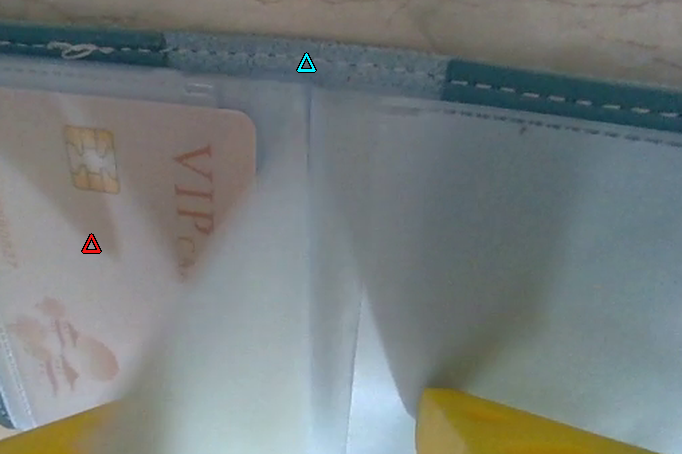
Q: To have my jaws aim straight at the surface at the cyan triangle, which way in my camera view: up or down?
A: up
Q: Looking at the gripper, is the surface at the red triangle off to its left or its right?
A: left
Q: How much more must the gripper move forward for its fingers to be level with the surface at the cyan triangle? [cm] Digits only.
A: 1.4
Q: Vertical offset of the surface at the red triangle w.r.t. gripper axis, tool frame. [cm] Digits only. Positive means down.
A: -2.3
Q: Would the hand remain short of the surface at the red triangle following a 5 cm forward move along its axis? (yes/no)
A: No.
